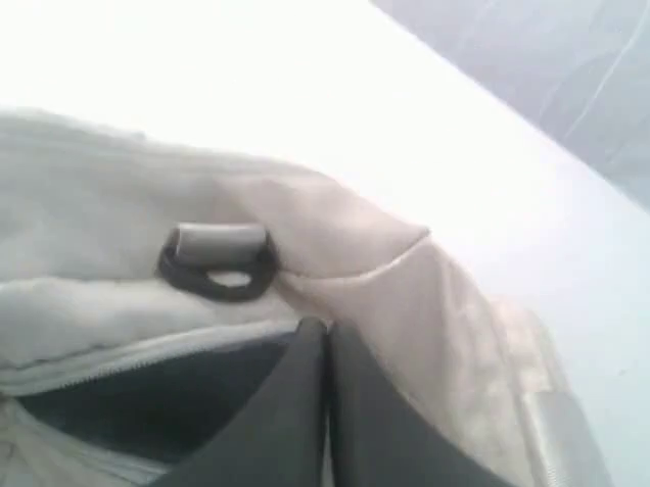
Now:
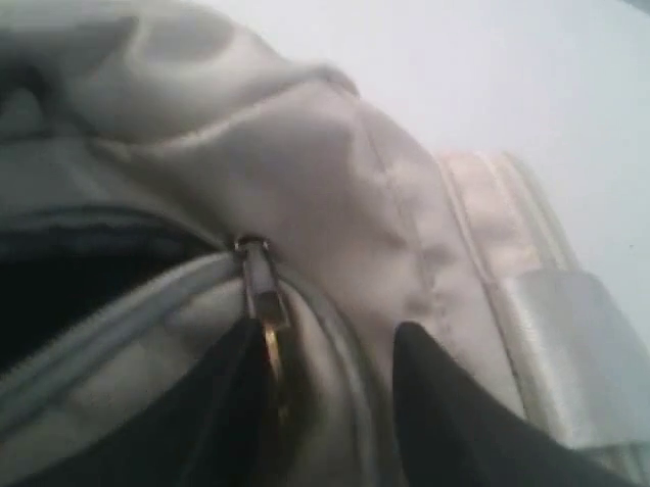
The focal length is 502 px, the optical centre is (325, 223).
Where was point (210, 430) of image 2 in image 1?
on the gripper
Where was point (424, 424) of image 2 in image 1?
on the gripper
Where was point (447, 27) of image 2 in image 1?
[427, 166]
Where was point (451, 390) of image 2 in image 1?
on the gripper
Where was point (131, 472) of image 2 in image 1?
on the gripper
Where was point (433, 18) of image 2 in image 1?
[417, 159]
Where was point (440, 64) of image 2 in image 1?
[422, 196]
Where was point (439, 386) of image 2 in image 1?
on the gripper
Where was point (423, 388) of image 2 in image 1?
on the gripper
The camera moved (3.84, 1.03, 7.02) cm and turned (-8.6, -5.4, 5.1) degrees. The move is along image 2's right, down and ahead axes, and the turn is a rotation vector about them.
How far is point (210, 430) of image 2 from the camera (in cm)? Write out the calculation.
Match in image 1: it moves with the camera, so can't triangulate
Estimated depth ≈ 7.3 cm
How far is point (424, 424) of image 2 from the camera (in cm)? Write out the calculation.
Match in image 1: it moves with the camera, so can't triangulate
Estimated depth ≈ 9.1 cm
